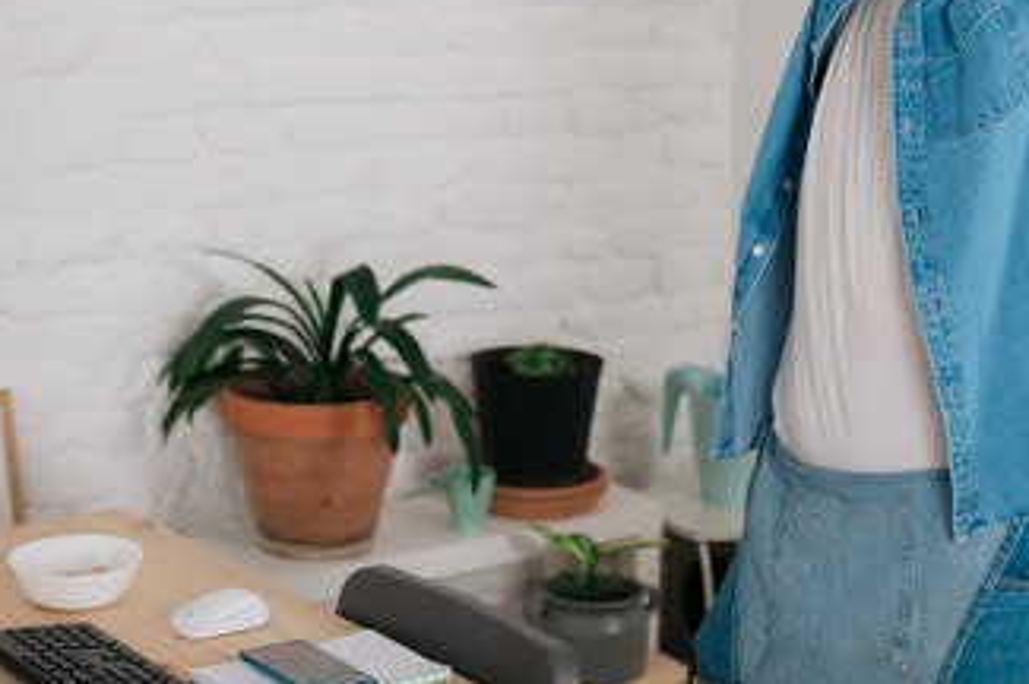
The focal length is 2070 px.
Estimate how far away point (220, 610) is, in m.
2.23
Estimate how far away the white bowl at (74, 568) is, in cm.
233.4
